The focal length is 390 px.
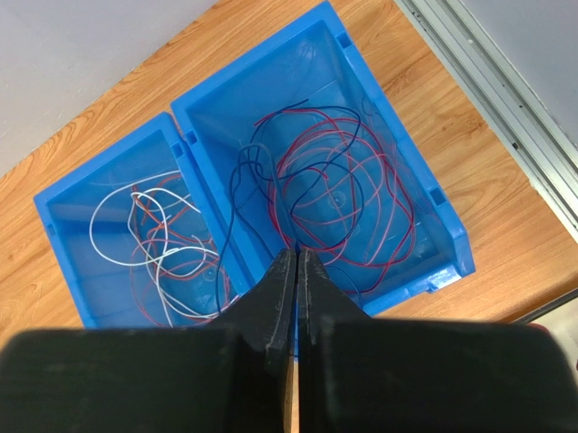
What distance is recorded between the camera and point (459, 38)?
1.309 feet

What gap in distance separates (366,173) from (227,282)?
18.5cm

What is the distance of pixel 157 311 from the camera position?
409 millimetres

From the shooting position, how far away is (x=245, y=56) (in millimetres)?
307

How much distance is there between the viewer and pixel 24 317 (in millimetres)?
487

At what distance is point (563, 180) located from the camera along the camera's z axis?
37.8 cm

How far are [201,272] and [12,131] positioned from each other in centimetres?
27.3

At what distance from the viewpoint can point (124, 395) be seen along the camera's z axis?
3.1 centimetres

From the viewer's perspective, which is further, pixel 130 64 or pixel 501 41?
pixel 130 64

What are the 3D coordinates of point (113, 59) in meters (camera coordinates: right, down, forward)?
(-0.196, -0.176, 0.435)

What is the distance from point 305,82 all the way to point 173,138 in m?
0.14

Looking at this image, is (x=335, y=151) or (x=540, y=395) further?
(x=335, y=151)

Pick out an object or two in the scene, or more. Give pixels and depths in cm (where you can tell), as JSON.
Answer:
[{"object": "dark cable", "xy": [252, 153]}, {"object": "blue bin", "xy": [451, 237], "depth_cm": 26.4}]

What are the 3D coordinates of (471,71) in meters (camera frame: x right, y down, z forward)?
(0.188, -0.149, 0.394)

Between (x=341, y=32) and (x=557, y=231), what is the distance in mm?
261

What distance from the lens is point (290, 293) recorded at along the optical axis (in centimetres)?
9.9

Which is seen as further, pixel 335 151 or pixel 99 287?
pixel 335 151

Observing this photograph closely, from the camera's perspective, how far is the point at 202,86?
0.32 meters
